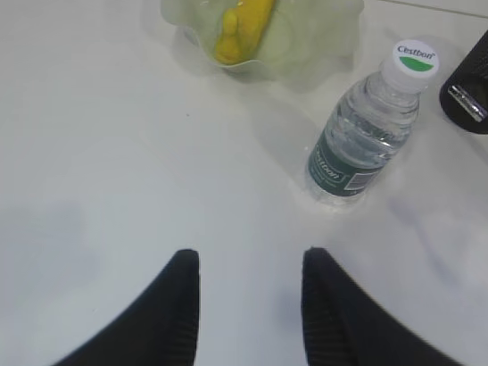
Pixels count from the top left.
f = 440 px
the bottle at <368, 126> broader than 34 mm yes
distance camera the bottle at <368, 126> Approximately 313 mm.
